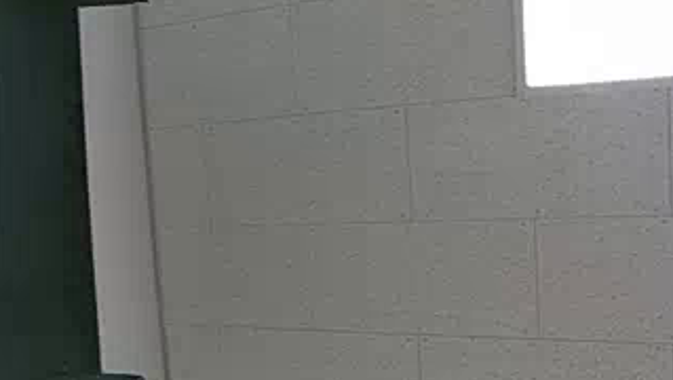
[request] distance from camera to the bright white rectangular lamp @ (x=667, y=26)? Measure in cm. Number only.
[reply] 93.4
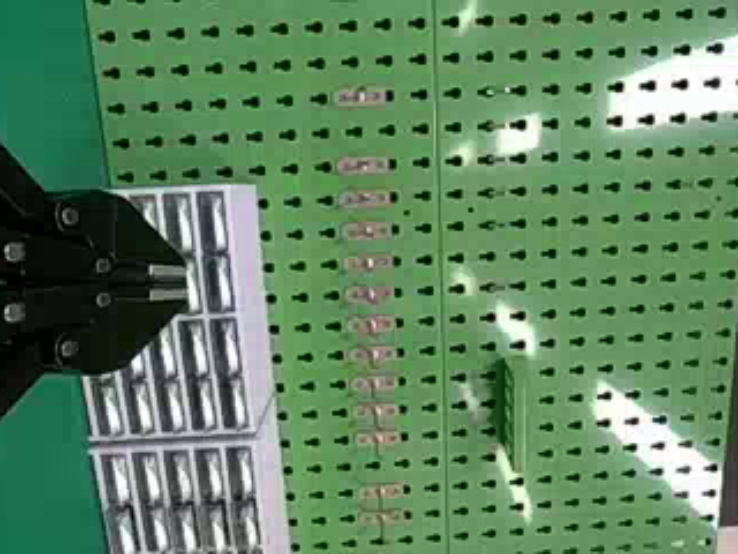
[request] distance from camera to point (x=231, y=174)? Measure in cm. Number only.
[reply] 76.5
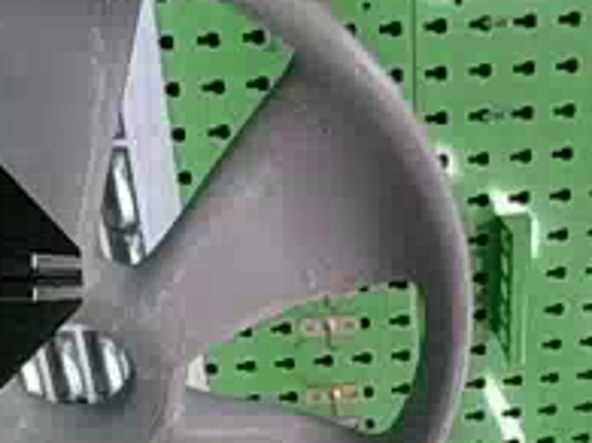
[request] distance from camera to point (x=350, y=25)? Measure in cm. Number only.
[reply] 73.0
